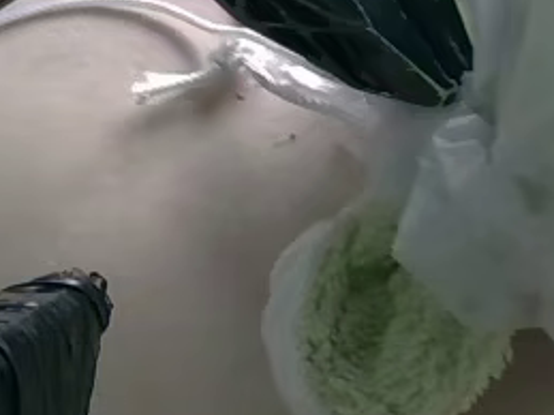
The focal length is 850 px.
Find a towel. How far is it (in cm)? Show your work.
Pixel: (379, 336)
Endpoints: (289, 409), (425, 285)
Span in pixels = sqrt((425 - 289)^2 + (409 - 285)^2) = 184 px
Actual span: about 3.2 cm
Distance from the camera = focal length * actual span / span in pixels = 850 * 3.2 / 184 = 14.8 cm
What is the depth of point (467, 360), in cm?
13.4
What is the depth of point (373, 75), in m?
0.153
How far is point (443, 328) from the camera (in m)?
0.133
